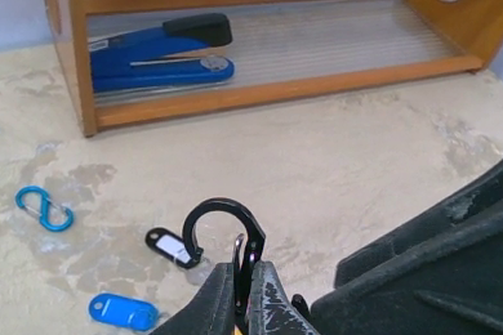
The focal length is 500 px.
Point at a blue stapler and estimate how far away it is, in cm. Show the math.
Pixel: (133, 59)
Opposite edges: (158, 27), (165, 85)
Size in pixels = √((165 − 158)² + (85 − 27)²) = 58 px
Real size ≈ 5.6 cm
Distance = focal length × real size / size in pixels = 500 × 5.6 / 58 = 48.3 cm
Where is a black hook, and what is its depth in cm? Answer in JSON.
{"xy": [248, 223], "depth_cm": 14.1}
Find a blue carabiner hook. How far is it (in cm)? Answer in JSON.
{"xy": [41, 192], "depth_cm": 40.0}
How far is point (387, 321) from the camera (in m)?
0.144
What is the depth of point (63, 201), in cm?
40.5
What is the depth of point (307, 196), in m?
0.460
